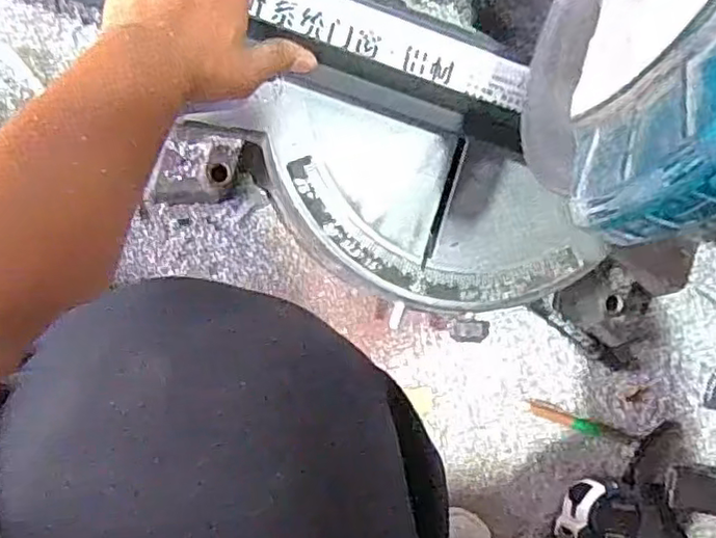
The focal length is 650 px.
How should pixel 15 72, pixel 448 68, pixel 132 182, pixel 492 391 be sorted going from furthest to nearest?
pixel 492 391
pixel 15 72
pixel 448 68
pixel 132 182

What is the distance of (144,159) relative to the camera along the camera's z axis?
0.330 m

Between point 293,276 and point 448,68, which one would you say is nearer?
point 448,68

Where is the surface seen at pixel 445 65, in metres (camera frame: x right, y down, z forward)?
(0.055, -0.139, 0.489)

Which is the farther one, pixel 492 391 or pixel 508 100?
pixel 492 391

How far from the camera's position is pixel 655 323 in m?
0.722

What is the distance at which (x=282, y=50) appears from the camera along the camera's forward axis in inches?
18.25

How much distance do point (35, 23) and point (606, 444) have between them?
67.6 centimetres

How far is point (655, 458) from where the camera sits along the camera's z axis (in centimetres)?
71.9

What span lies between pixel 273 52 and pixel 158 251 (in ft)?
0.696

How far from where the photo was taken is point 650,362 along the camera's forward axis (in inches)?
28.30

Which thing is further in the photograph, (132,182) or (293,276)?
(293,276)

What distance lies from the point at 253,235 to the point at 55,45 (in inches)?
9.48

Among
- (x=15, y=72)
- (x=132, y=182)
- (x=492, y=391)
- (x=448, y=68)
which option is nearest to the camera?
(x=132, y=182)

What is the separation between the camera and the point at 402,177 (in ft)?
1.845

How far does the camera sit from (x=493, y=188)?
1.912 ft

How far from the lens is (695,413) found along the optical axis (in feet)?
2.396

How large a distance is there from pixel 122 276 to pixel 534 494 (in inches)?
18.16

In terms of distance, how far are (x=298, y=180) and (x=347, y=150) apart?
4.9 centimetres

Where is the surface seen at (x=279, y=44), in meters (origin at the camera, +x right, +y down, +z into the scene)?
(-0.058, -0.154, 0.462)

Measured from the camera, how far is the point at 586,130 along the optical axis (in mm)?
360

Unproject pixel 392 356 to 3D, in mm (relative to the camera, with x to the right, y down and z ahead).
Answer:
(29, 86, 639)

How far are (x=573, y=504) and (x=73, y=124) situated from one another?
0.590 metres
